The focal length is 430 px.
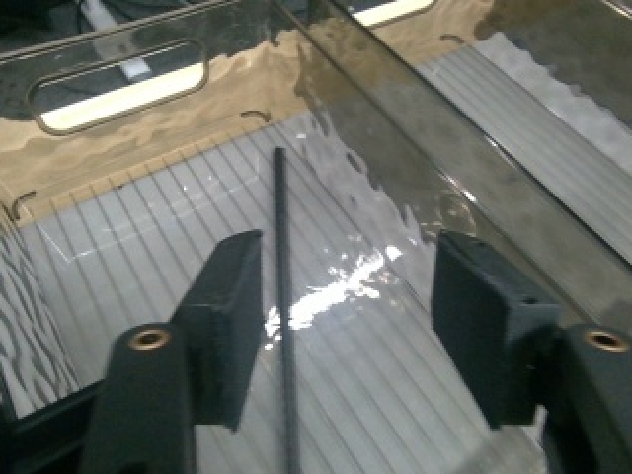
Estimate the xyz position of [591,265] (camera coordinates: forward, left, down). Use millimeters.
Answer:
(157, -101, 10)

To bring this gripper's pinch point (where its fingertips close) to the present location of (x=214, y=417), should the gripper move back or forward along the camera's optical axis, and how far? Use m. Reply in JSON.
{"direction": "back", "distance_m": 0.037}

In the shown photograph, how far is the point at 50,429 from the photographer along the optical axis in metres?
0.063

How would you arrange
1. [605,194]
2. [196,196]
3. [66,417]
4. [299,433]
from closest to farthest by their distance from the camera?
[66,417], [299,433], [196,196], [605,194]

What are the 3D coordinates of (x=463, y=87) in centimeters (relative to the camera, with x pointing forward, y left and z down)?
(30.5, -10.4, -10.6)

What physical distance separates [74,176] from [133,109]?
0.047m

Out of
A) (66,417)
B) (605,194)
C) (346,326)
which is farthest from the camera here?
(605,194)

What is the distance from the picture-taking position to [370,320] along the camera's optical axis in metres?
0.205

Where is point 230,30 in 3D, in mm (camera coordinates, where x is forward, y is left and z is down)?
(214, 43, -104)

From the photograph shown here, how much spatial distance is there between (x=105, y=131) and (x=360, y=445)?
0.192m

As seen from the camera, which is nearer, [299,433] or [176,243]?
[299,433]

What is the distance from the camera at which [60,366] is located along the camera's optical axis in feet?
0.573

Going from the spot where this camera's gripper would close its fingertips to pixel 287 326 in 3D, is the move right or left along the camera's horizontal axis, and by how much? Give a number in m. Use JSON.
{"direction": "left", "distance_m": 0.021}

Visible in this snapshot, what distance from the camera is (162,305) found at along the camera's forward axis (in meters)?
0.198

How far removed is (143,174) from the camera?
23.2 centimetres

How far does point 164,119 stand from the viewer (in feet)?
0.755

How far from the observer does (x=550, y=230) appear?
16.5 centimetres

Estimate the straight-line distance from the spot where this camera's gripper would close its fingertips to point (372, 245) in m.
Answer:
0.113

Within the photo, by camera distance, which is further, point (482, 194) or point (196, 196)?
point (196, 196)

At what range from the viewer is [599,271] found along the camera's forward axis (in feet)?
0.510

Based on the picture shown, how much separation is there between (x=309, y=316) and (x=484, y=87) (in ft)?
0.712

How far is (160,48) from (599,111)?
0.273 meters

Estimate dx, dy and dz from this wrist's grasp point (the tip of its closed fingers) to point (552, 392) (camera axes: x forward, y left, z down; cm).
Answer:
(-4.3, -3.1, 1.8)

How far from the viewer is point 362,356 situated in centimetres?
19.6

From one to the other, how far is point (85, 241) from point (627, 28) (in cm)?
32.7
